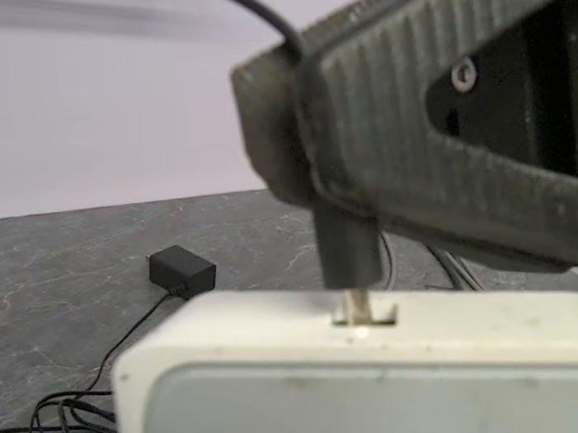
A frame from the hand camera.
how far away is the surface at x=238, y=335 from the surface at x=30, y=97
0.618 m

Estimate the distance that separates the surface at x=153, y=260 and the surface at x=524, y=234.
0.489 m

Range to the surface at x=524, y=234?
0.076 m

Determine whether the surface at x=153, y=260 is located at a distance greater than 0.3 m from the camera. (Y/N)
Y

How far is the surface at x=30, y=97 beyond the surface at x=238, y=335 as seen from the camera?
0.557 m

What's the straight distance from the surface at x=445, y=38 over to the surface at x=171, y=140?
0.667 m

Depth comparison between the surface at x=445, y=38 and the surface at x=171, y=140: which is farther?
the surface at x=171, y=140

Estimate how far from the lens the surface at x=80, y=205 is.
0.688 m

